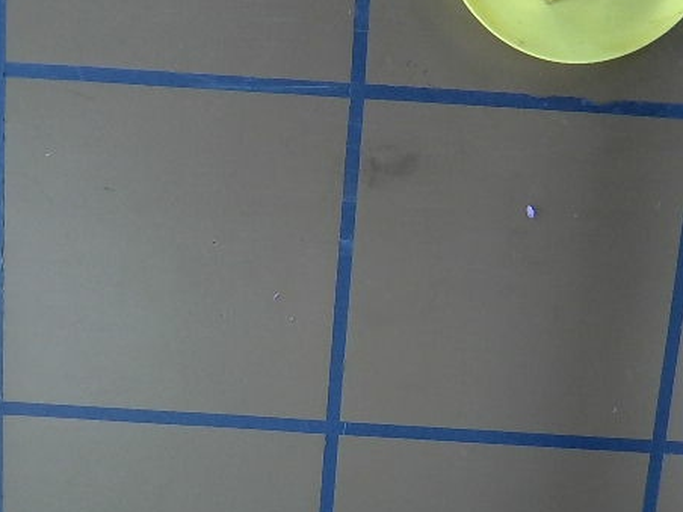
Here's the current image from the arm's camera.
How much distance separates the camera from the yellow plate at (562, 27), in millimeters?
About 469mm
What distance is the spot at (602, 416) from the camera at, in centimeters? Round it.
About 51cm
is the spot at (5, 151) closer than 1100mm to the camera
Yep
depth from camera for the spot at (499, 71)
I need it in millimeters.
About 480mm
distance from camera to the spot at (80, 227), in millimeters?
About 486mm
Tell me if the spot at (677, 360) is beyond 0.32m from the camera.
Yep
